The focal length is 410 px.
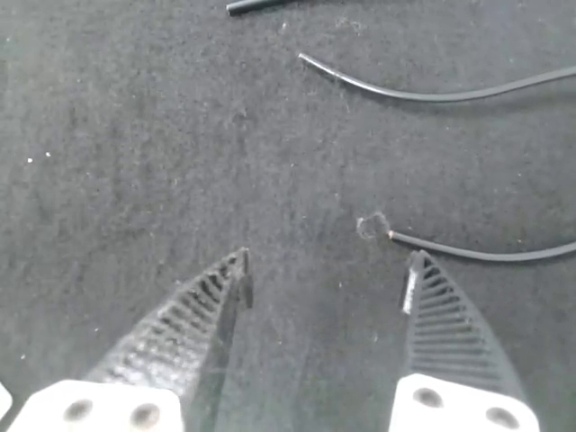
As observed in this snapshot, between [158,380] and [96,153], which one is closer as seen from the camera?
[158,380]

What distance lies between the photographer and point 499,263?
5.68 inches

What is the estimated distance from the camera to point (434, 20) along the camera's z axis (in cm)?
15.7

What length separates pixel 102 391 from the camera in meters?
0.076

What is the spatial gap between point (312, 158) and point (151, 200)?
0.066 m

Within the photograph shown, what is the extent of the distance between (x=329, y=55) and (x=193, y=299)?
0.109m

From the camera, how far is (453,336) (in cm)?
9.3

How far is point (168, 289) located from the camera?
6.23 inches

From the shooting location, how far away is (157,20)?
0.171 metres

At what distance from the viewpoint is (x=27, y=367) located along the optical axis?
0.162m

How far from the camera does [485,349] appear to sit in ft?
0.290

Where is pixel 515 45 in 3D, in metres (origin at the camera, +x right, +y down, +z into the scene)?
(0.086, -0.061, 0.152)

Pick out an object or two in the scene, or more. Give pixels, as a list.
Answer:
- thin black wire (486,255)
- curved black wire (432,97)

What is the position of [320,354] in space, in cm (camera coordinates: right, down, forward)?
(1.4, 5.2, 14.8)

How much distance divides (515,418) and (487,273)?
8.1cm

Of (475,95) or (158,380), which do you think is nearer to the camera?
(158,380)

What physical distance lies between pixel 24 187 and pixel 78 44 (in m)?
0.065

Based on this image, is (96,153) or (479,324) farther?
(96,153)
